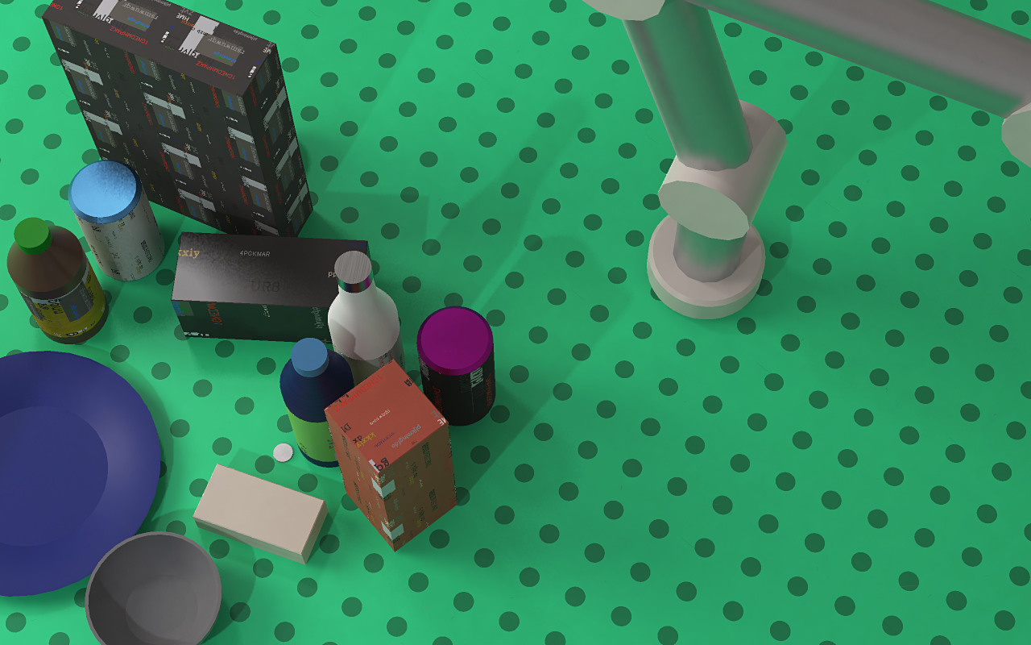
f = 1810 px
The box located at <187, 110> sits 154 cm from the camera.
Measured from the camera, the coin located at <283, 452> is 164 cm away.
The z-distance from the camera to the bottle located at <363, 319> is 151 cm.
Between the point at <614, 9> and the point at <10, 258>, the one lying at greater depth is the point at <10, 258>.
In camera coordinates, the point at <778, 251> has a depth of 172 cm.
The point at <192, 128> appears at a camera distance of 157 cm.
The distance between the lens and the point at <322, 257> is 164 cm.
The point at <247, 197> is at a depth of 164 cm.
